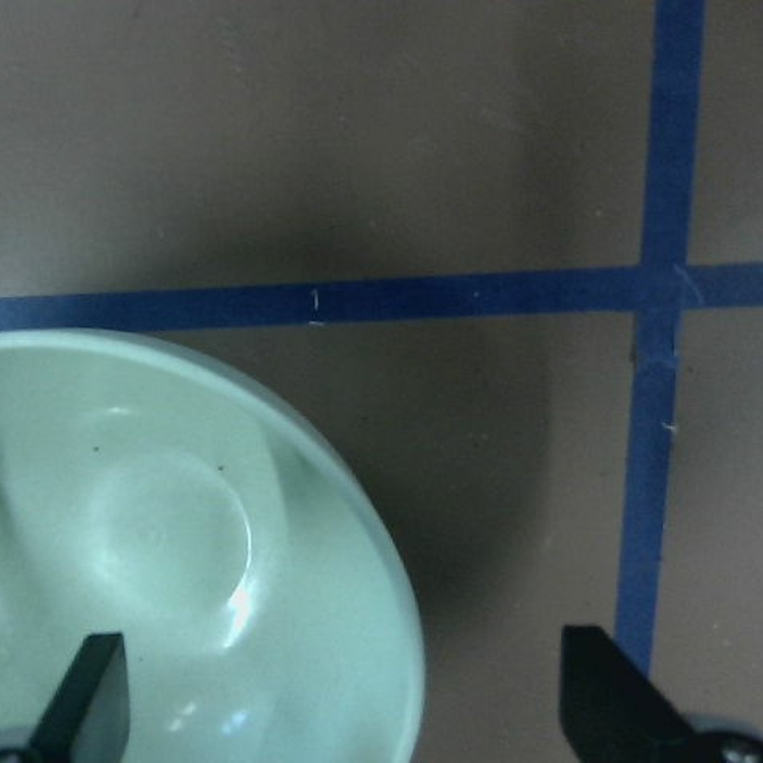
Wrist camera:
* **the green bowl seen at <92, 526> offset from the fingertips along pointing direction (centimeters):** 3.5
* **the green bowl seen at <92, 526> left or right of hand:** left
